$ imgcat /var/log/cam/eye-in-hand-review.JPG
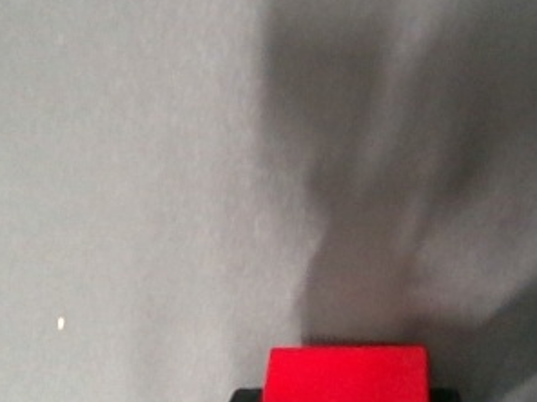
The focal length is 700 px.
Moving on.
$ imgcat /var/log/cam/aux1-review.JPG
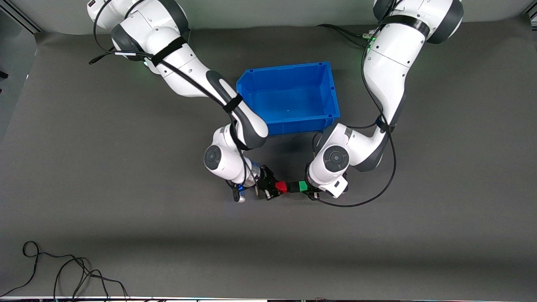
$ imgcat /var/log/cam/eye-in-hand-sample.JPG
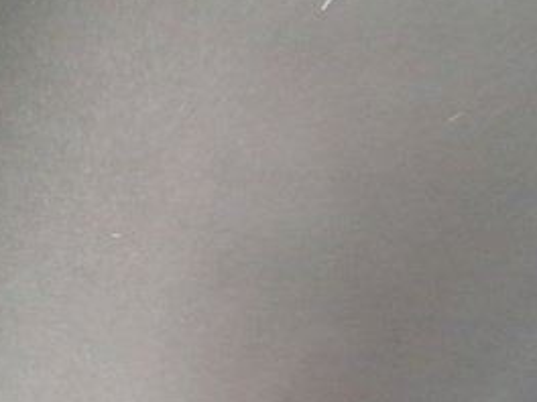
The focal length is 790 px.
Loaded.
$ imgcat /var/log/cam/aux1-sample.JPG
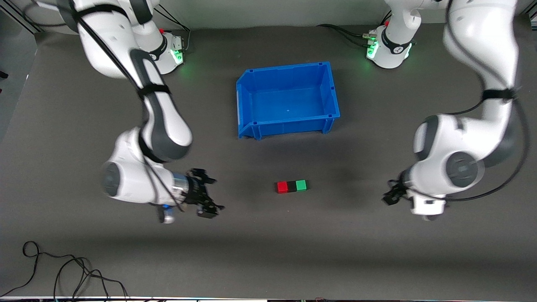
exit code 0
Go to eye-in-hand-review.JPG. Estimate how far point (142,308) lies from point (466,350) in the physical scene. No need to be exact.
0.08 m

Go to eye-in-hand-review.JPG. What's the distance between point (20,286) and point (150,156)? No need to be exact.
0.06 m

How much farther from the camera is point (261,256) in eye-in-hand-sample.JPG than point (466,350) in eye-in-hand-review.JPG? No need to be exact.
0.21 m

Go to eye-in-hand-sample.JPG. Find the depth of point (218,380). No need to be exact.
0.40 m

